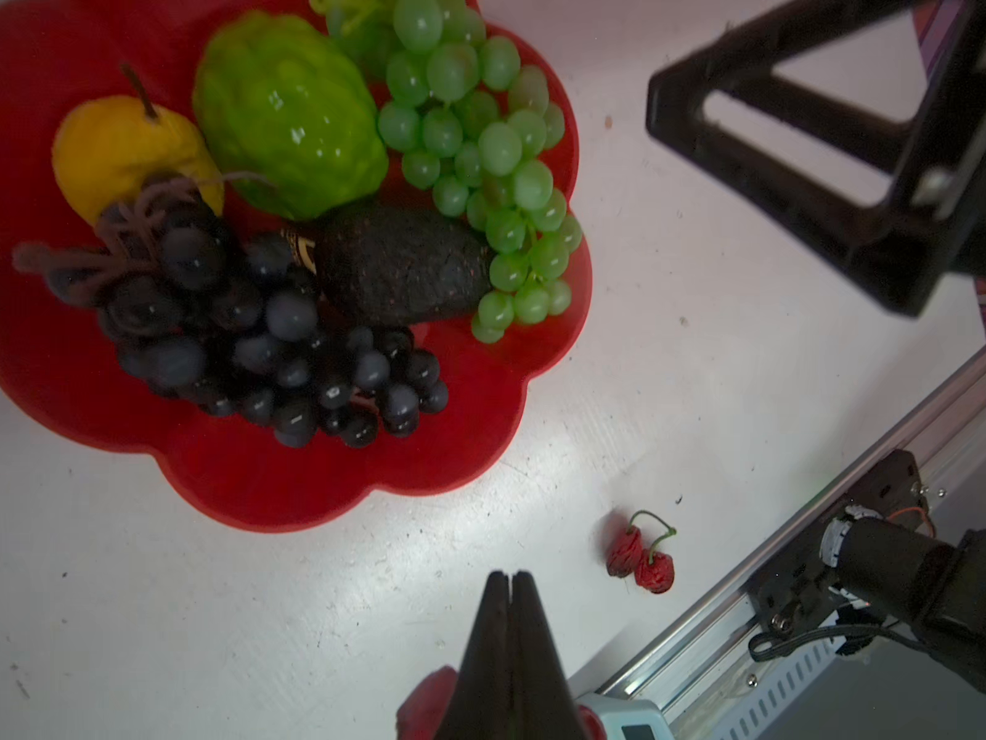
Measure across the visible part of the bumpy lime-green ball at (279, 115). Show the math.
True size ≈ 6.5 cm
Edges: (208, 146), (362, 80)
Size in the image = √((362 − 208)² + (146 − 80)²) = 168 px
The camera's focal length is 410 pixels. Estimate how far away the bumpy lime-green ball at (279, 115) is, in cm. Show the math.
Distance = focal length × true size ÷ size in the image = 410 × 6.5 ÷ 168 = 15.9 cm
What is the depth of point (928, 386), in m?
0.384
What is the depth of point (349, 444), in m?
0.195
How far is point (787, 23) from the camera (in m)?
0.086
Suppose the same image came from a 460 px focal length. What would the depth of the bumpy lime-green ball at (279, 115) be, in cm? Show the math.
Distance = focal length × true size ÷ size in the image = 460 × 6.5 ÷ 168 = 17.8 cm
